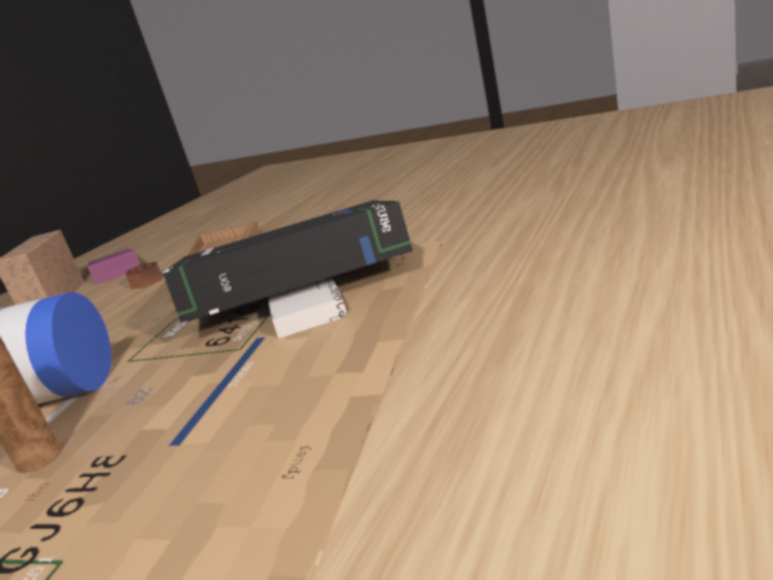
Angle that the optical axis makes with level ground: 22 degrees
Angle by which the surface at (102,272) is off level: 90 degrees
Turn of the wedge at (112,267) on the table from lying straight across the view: 61 degrees
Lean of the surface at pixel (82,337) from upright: 0 degrees
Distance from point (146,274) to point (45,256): 9.2 cm
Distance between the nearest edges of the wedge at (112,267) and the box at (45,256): 0.9 cm
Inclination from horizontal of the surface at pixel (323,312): 89 degrees
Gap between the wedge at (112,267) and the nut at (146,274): 4.0 cm
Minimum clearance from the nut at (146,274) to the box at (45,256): 6.3 cm
